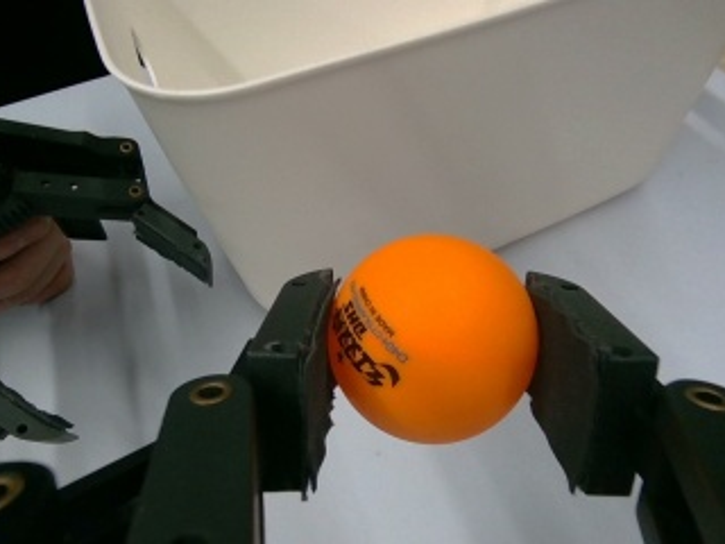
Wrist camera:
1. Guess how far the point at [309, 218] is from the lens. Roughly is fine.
approximately 0.18 m
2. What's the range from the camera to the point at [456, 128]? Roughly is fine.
approximately 0.17 m
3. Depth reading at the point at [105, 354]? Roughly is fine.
approximately 0.26 m
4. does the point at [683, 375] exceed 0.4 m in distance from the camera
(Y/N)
N
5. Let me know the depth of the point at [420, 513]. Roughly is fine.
approximately 0.20 m
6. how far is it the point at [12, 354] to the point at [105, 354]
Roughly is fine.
approximately 0.05 m
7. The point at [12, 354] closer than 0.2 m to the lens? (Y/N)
N
